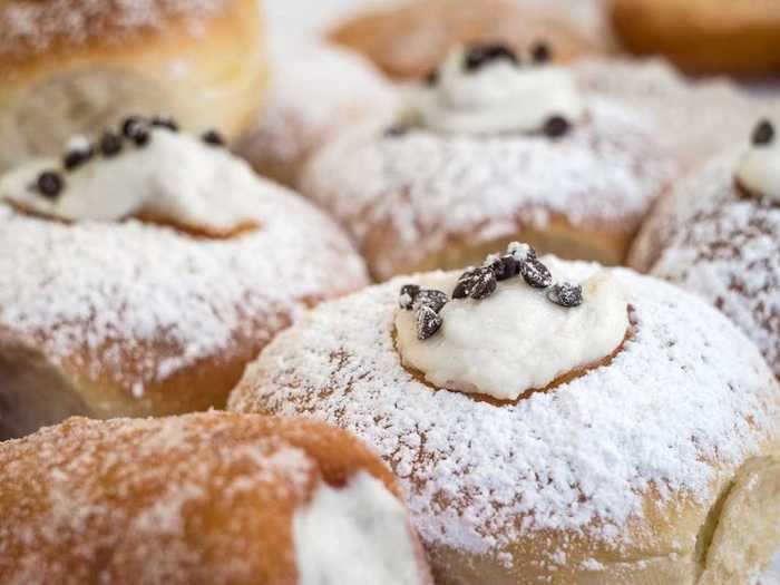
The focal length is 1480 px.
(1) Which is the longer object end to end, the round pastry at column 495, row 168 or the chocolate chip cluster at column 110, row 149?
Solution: the round pastry
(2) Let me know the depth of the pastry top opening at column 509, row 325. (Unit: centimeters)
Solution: about 23.4 centimeters
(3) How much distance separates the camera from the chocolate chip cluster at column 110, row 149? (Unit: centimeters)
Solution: about 28.8 centimeters
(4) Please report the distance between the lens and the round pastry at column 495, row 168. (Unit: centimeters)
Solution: about 31.1 centimeters
